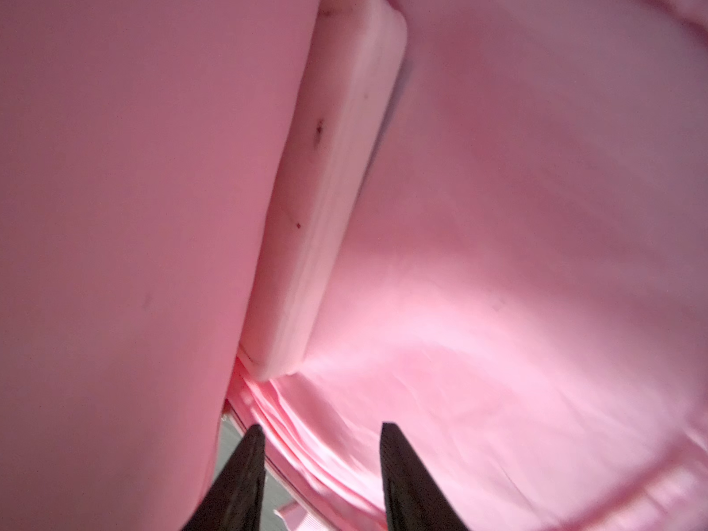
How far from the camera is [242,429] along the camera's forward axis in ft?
0.666

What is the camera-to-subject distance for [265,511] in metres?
0.217

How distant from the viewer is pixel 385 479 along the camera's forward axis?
0.089m

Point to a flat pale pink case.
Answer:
(332, 193)

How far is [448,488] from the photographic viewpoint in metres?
0.145

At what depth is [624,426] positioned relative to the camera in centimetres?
10.5

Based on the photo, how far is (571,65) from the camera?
0.097m

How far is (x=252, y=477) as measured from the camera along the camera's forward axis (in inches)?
2.82

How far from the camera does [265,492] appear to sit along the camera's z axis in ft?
0.726
